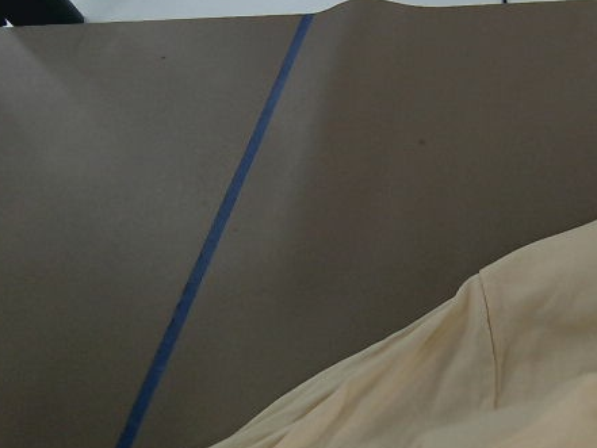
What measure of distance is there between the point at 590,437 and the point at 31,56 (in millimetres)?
579

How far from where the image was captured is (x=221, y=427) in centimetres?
34.0

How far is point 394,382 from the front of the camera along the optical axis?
0.981 feet

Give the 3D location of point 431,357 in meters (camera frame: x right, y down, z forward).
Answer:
(0.064, 0.065, 0.299)

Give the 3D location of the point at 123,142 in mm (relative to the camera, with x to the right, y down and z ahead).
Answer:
(-133, -62, 493)

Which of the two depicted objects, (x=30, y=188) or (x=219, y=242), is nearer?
(x=219, y=242)

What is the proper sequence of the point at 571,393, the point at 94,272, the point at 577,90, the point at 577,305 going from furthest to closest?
the point at 94,272 → the point at 577,90 → the point at 577,305 → the point at 571,393

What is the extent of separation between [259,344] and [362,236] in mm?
85

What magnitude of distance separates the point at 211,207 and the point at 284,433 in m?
0.168

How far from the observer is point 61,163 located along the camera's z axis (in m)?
0.510

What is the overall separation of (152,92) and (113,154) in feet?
0.202

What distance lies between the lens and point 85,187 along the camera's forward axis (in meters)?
0.484

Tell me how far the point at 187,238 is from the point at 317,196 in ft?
0.302

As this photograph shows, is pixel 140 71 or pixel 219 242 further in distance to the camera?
pixel 140 71

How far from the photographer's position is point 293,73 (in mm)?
459

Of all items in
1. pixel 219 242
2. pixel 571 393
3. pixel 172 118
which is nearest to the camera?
pixel 571 393

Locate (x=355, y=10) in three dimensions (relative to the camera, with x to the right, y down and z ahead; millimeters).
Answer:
(42, -159, 461)

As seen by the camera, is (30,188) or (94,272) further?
(30,188)

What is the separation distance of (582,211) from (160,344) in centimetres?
25.3

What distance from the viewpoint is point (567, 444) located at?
8.80 inches

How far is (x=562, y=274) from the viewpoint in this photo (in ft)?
0.955

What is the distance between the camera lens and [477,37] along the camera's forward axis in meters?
0.407

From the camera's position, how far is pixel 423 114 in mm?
393
